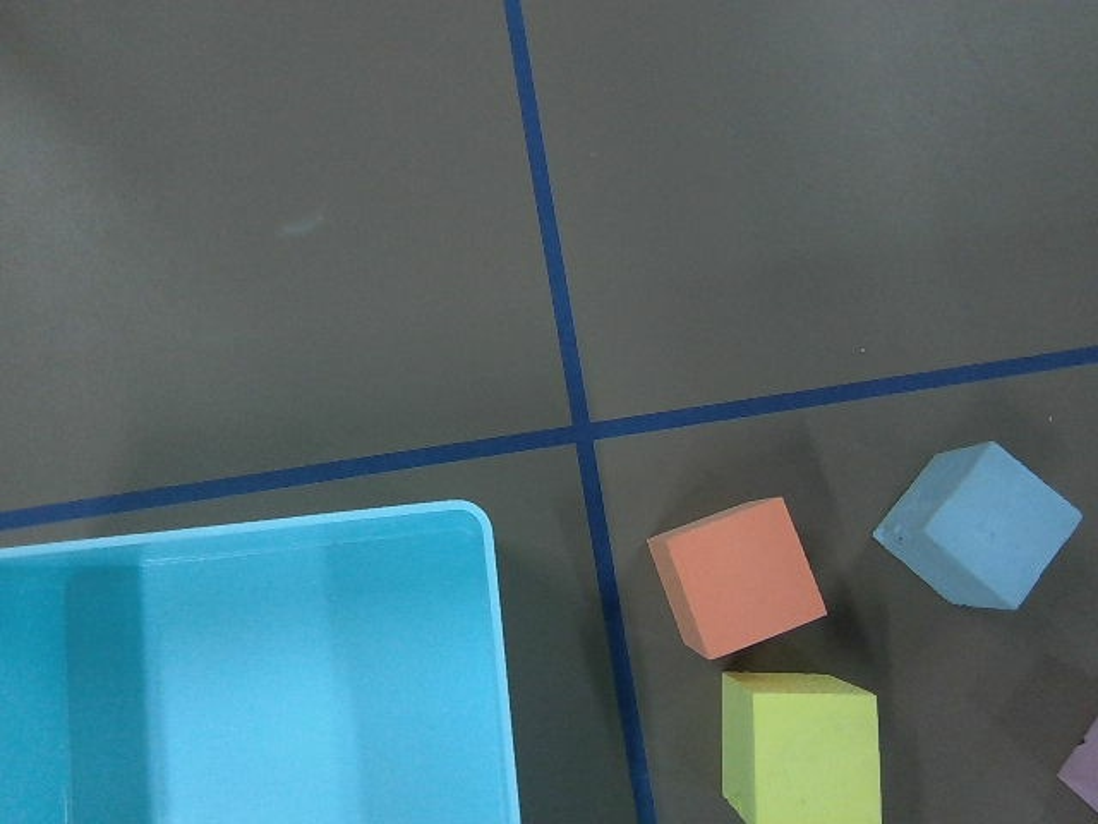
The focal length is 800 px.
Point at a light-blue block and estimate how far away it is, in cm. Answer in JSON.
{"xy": [978, 527], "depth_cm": 39.5}
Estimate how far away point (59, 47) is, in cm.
46.6
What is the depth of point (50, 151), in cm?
45.7
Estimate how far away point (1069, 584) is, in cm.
45.0
